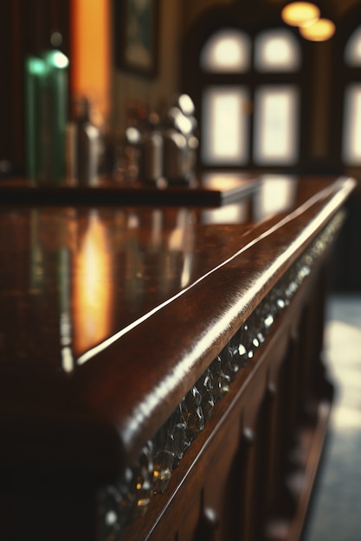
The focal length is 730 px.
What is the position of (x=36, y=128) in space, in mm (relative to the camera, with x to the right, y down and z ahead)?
(-554, -549, 2828)

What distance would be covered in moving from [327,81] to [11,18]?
5871 mm

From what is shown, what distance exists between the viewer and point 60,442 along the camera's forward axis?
0.41 metres

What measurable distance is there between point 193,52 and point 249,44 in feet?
2.16

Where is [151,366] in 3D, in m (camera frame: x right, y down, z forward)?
(-0.02, 0.07, 0.51)

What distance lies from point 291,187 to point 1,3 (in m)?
1.47

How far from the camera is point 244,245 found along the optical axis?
1182 mm

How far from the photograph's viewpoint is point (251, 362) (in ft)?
4.11

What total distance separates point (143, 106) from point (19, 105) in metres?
0.56

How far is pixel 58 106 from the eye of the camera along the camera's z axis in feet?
9.27

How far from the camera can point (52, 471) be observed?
41cm

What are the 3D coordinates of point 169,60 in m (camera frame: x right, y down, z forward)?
(-0.12, -2.31, 8.04)

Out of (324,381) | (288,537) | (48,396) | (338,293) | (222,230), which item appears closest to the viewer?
(48,396)

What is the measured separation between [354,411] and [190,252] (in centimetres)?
323

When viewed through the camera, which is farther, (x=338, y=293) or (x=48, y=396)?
(x=338, y=293)

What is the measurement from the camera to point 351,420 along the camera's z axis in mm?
3965

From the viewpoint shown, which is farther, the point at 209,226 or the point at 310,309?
the point at 310,309

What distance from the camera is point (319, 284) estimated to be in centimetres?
366

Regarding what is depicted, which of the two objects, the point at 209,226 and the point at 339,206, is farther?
the point at 339,206

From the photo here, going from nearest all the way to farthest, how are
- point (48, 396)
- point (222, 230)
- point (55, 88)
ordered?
point (48, 396) < point (222, 230) < point (55, 88)

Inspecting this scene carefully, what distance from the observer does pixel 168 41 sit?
7.97m

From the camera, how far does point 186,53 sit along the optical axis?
848 centimetres

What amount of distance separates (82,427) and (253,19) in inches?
337
